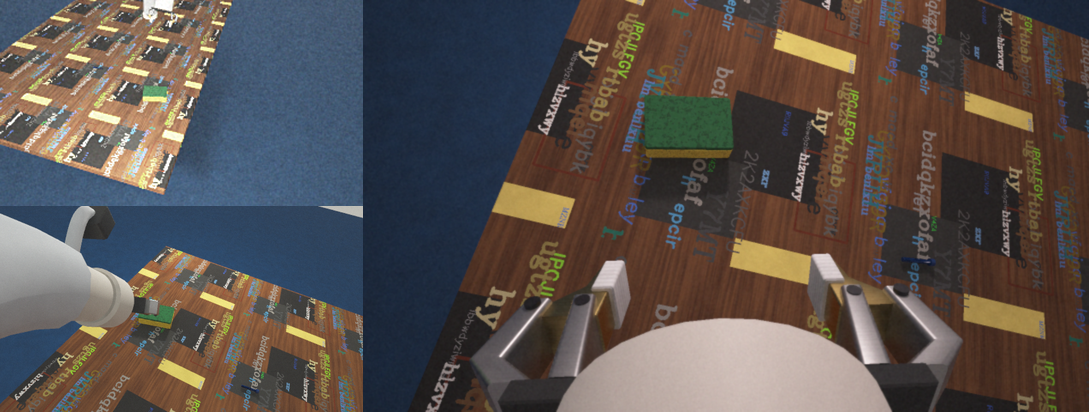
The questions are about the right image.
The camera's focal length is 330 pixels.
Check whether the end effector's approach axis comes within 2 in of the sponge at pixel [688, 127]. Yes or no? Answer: Yes
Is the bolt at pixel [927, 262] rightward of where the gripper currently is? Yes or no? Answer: Yes
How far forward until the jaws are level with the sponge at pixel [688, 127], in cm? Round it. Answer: 26 cm
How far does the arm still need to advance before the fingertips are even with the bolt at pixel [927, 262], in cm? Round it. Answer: 23 cm
